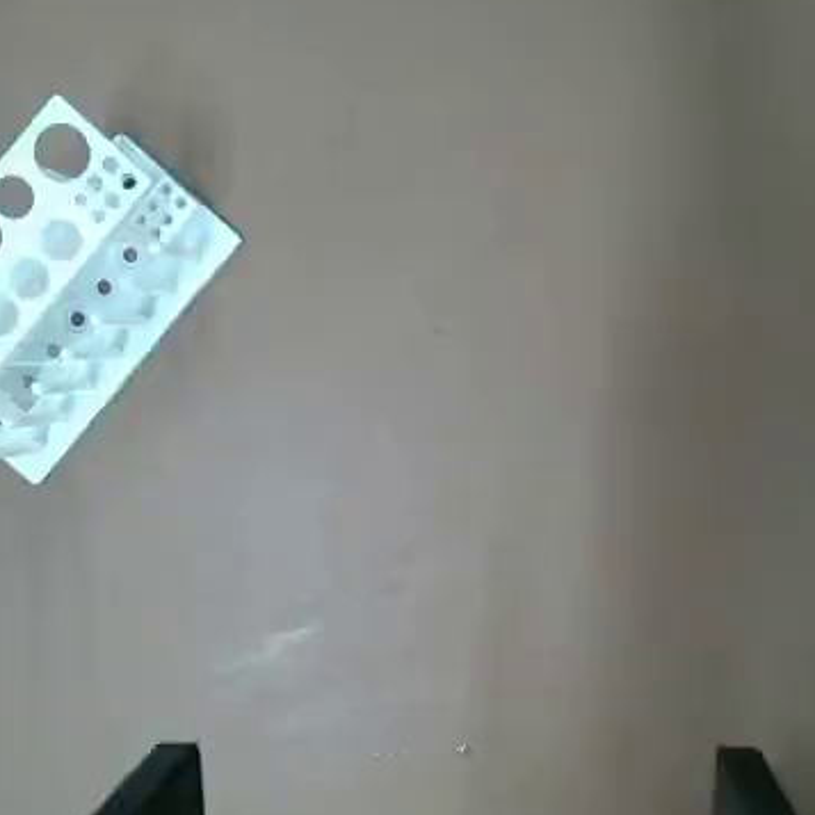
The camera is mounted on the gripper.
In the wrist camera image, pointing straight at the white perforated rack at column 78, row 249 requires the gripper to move up.
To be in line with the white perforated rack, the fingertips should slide 236 mm to the left.
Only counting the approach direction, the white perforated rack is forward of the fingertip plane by 345 mm.
